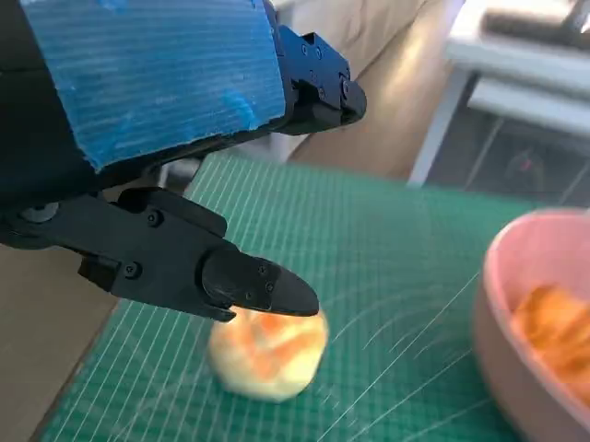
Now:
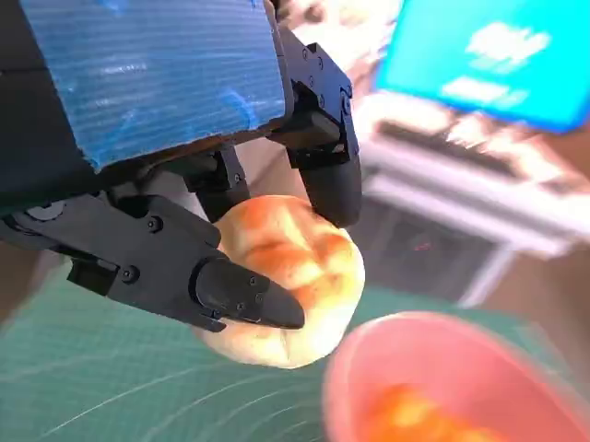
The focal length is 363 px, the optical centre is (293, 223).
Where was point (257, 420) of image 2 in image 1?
[397, 318]
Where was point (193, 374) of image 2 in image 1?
[331, 277]
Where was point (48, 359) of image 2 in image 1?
hidden
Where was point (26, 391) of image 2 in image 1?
hidden
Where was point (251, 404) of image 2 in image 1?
[389, 304]
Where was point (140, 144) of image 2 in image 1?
on the gripper
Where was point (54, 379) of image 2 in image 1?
hidden
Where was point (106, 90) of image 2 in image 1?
on the gripper
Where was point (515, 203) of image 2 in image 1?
out of view
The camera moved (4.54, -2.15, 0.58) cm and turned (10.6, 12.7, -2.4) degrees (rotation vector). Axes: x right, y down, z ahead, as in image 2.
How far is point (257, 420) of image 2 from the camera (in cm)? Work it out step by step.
In image 1: (397, 318)
Lens distortion: small
Corrected for the turn = (397, 318) rotated by (-10.6, -12.7, 2.4) degrees = (312, 392)
Parallax in x = 312 - 257 = 55 px
Pixels from centre = 312 - 293 = 19 px
Depth = (focal length × move right - pixels from centre × move ahead) / parallax = (363 × 4.54 - 19 × 0.58) / 55 = (1648.02 - 11.02) / 55 = 1637 / 55 = 29.8 cm
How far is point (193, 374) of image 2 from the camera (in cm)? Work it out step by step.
In image 1: (331, 277)
Lens distortion: small
Corrected for the turn = (331, 277) rotated by (-10.6, -12.7, 2.4) degrees = (246, 349)
Parallax in x = 246 - 193 = 53 px
Pixels from centre = 246 - 293 = -47 px
Depth = (focal length × move right - pixels from centre × move ahead) / parallax = (363 × 4.54 - (-47) × 0.58) / 53 = (1648.02 - (-27.26)) / 53 = 1675.28 / 53 = 31.6 cm
